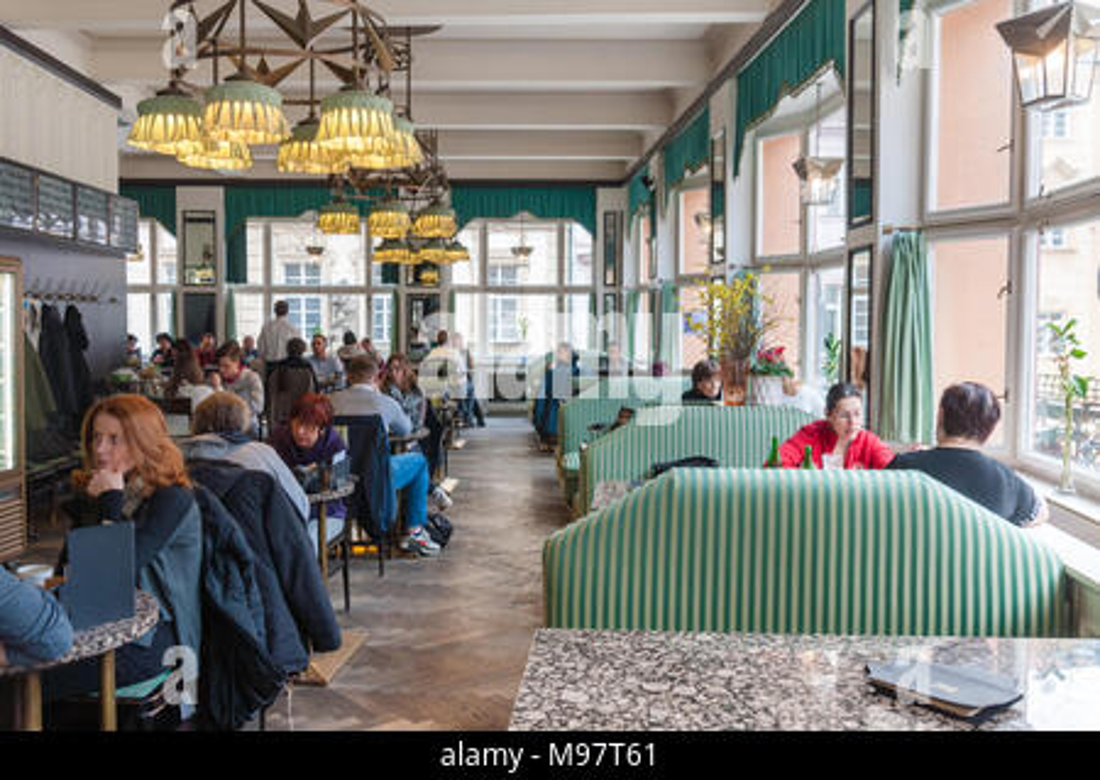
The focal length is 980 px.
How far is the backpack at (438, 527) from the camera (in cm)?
634.8
